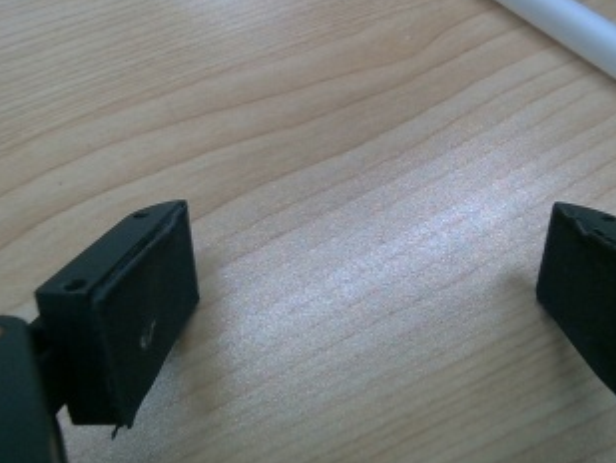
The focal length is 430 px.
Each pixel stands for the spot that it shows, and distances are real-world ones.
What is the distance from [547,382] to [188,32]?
143 mm

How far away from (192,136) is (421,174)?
65 millimetres

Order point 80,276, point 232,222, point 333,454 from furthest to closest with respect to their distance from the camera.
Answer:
point 232,222
point 333,454
point 80,276

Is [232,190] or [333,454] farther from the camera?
[232,190]

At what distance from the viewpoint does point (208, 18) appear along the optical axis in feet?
0.474

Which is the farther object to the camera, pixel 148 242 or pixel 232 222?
pixel 232 222

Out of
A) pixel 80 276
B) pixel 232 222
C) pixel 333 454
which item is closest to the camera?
pixel 80 276

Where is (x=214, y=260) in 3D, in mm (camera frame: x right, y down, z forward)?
(-23, 7, 109)

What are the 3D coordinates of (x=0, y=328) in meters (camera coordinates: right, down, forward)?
(-0.045, 0.014, 0.066)

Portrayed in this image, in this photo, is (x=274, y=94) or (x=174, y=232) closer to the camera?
(x=174, y=232)

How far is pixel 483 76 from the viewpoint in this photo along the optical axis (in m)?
0.129

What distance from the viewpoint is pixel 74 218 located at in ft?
0.379

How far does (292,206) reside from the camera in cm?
11.4

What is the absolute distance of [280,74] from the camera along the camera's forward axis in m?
0.133

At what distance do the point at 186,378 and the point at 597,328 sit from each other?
0.273ft

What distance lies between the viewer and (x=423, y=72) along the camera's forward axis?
5.13 inches

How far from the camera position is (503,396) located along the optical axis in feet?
0.300

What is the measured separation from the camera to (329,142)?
12.1 cm

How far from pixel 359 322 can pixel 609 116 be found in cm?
9.6

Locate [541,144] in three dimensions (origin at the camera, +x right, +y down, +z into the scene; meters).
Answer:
(0.066, -0.025, 0.117)

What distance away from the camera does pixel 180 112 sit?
12.8 cm

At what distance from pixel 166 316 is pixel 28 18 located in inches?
4.92

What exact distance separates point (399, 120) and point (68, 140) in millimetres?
93
